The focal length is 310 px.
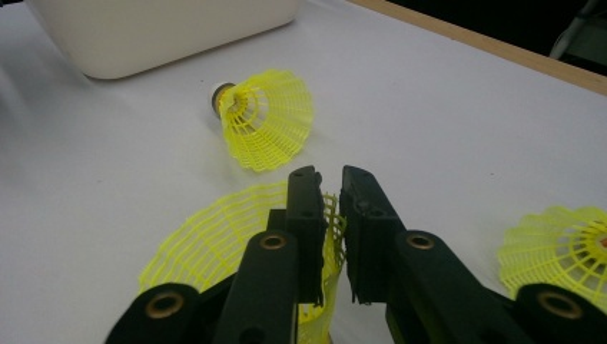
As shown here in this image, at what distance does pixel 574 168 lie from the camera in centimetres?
22.4

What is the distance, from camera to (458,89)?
0.29 m

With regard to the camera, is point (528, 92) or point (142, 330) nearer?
point (142, 330)

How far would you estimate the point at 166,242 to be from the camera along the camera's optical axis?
0.555ft

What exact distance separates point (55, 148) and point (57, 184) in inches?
1.43

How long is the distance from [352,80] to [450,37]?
19.7cm

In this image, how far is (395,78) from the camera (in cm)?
29.6

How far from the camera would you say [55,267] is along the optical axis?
0.518ft

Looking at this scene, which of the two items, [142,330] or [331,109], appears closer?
[142,330]

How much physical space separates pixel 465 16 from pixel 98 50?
1.60m

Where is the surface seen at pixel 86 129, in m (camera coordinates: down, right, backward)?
(-0.031, -0.159, -0.228)

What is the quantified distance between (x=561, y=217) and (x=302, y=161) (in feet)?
0.47

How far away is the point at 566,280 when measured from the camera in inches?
6.28

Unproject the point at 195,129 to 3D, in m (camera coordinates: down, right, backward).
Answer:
(-0.032, -0.081, -0.233)

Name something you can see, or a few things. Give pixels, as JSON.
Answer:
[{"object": "yellow mesh-skirted shuttlecock", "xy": [215, 248]}]

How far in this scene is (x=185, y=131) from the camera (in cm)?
23.2

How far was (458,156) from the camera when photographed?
0.742 ft

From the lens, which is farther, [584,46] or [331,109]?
[584,46]
